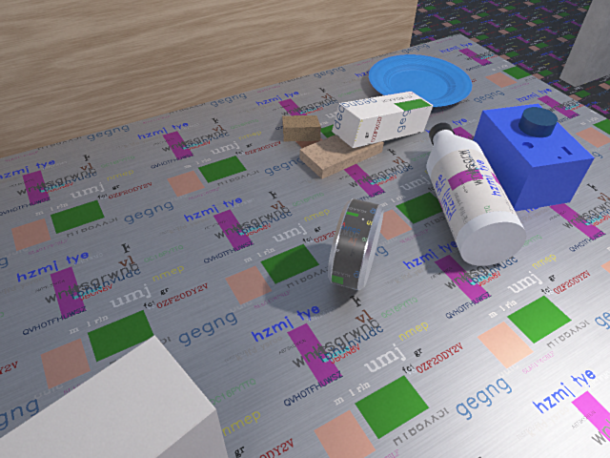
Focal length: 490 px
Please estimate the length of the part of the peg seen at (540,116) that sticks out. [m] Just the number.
0.016

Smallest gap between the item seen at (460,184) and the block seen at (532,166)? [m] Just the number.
0.019

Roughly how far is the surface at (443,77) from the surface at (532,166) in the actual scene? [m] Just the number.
0.305

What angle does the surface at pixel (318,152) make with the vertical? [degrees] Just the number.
90

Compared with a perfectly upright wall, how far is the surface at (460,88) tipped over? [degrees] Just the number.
77

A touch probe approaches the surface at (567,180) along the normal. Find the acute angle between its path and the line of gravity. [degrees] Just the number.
90

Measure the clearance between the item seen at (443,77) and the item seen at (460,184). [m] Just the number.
0.089

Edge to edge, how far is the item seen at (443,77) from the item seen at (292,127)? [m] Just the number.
0.102

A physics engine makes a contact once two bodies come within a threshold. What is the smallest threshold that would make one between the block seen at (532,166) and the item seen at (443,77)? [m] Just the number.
0.095

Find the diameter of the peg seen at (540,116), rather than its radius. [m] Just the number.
0.039

